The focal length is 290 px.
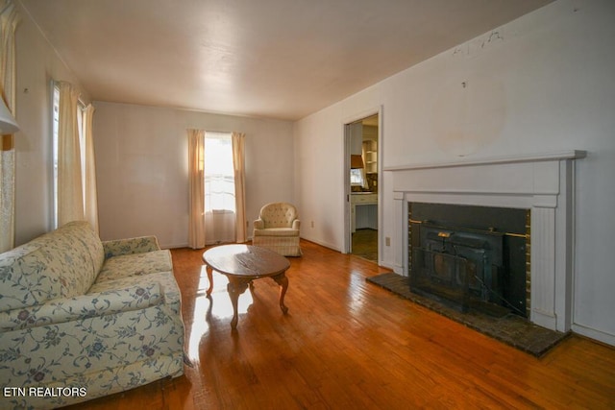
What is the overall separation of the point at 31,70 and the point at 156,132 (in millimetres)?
2741

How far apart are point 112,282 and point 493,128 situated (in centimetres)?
348

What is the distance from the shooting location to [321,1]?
84.7 inches

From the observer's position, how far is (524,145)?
2424mm

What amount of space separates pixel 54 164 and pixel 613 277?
4.73 m

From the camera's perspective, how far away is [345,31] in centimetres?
257

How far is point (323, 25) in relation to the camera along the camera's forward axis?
248 cm

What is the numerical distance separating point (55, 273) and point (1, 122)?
86cm

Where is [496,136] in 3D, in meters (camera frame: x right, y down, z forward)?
(1.73, -0.63, 2.62)

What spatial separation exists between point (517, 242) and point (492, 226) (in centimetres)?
23

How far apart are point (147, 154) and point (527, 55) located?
17.5 feet

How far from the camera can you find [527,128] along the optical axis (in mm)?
2404

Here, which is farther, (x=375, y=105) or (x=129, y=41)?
(x=375, y=105)

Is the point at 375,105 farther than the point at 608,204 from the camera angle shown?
Yes

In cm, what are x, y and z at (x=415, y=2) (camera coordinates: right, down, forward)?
(82, -154, 218)

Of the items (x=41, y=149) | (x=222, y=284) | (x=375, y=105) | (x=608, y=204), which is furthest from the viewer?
(x=375, y=105)

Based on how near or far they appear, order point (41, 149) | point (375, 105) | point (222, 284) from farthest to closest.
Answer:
point (375, 105), point (222, 284), point (41, 149)

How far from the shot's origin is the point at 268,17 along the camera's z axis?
92.8 inches

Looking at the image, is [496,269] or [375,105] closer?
[496,269]

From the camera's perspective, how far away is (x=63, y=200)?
2740mm

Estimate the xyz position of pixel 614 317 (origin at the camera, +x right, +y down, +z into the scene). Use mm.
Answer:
(2152, 788, 2002)

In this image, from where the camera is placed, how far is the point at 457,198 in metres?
2.85

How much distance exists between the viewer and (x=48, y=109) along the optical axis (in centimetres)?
265
